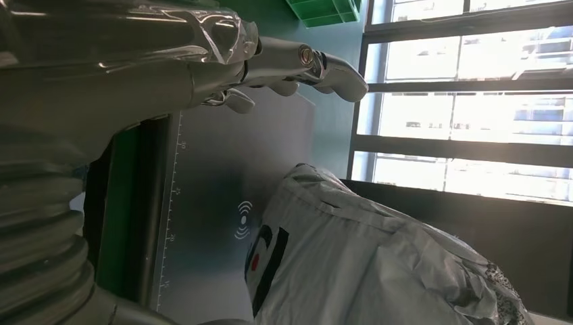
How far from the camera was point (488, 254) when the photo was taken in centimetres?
35.3
